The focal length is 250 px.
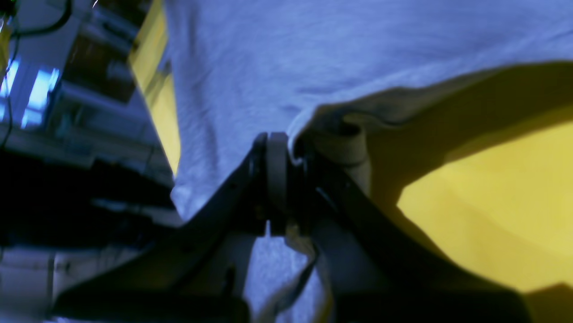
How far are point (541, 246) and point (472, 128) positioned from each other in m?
0.057

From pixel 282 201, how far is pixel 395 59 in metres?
0.133

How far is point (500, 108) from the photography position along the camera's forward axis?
0.112 meters

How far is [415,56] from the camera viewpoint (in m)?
0.157

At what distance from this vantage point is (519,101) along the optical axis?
0.108 meters

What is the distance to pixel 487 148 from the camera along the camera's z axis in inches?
4.53

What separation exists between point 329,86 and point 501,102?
0.112 meters

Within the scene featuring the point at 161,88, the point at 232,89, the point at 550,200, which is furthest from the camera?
the point at 161,88

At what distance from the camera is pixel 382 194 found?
0.446 feet

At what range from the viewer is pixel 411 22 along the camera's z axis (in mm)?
164

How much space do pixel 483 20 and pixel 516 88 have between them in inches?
2.02

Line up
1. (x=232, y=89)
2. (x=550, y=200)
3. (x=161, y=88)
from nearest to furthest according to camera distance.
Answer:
1. (x=550, y=200)
2. (x=232, y=89)
3. (x=161, y=88)

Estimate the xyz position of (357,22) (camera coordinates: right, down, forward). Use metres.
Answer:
(0.055, -0.111, 0.195)

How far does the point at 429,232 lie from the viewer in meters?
0.128

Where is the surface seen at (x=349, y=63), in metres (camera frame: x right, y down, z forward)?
(0.048, -0.076, 0.190)

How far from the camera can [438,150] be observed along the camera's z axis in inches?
4.90

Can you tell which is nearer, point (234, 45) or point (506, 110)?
point (506, 110)

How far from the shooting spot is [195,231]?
6.3 cm

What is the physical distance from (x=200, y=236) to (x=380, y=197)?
0.343 ft

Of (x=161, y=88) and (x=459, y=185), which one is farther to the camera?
(x=161, y=88)

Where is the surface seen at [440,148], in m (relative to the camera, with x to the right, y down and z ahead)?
(0.078, -0.007, 0.124)

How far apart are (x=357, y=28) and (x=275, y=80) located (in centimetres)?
8.5

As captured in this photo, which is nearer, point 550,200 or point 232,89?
point 550,200
